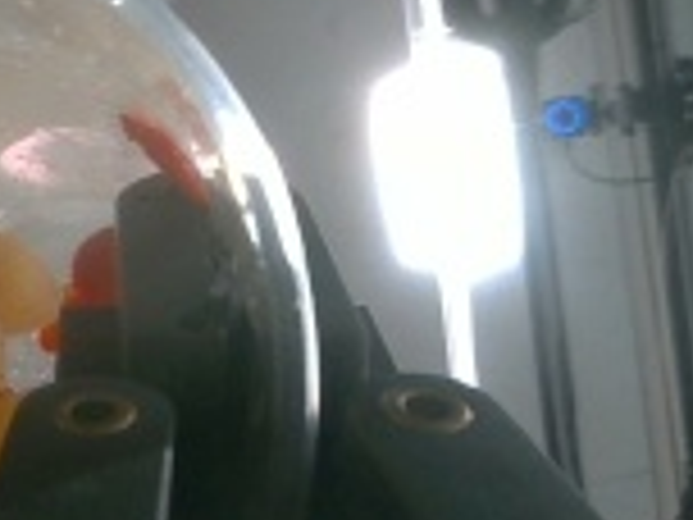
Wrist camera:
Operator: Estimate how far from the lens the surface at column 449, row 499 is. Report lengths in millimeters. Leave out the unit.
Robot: 66
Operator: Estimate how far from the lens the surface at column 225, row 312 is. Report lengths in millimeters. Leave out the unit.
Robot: 85
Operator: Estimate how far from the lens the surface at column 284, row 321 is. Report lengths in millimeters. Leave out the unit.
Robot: 83
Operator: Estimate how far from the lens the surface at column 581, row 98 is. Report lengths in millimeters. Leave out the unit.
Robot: 918
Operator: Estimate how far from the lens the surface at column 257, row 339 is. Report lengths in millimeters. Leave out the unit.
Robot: 83
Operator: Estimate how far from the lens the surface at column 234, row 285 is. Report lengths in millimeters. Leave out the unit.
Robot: 87
